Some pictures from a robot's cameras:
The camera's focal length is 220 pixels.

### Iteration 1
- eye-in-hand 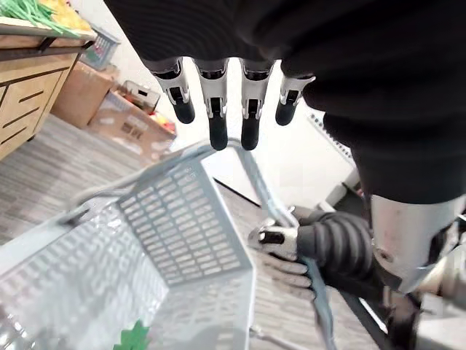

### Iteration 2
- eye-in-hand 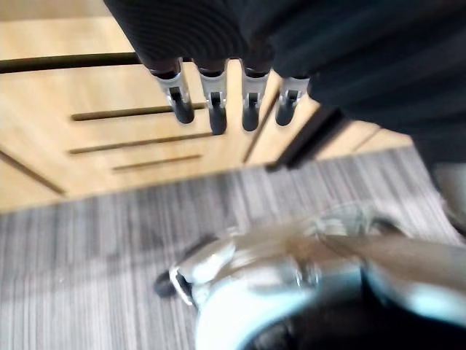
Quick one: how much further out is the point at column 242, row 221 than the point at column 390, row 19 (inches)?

29.0

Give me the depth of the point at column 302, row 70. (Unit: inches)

2.7

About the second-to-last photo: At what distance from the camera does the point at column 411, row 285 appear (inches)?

4.0

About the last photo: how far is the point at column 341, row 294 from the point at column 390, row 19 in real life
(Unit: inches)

8.1

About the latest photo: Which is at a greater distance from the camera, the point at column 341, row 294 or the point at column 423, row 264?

point at column 341, row 294

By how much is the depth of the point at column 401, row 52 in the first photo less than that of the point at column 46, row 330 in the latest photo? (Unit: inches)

20.8

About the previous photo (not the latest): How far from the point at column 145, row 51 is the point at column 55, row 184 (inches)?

50.1

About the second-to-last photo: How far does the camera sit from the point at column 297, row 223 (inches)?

8.1

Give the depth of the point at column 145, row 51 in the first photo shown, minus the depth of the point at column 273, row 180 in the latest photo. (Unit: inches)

-31.1

